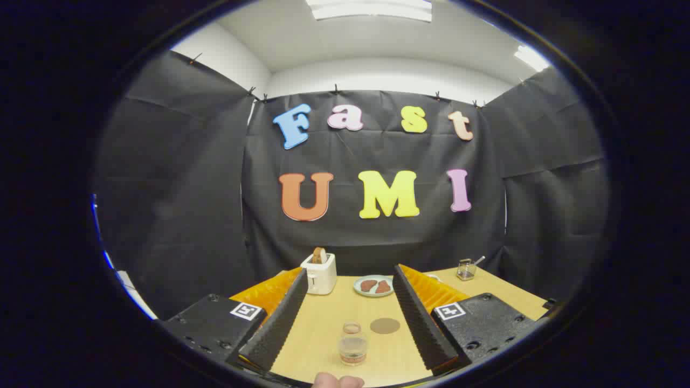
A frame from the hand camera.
- From where this photo was taken, how far away is the wooden table @ x=323, y=318? Round it.
- The wooden table @ x=323, y=318 sits 48 centimeters from the camera.
- Is the distance from the camera to the round brown coaster @ x=385, y=325 greater than the distance to the white toaster @ x=319, y=274? Yes or no?
- no
- I want the one farther from the camera, the plate @ x=373, y=286 or the surface at x=379, y=102.
- For the plate @ x=373, y=286 versus the surface at x=379, y=102, the deeper object is the surface at x=379, y=102.
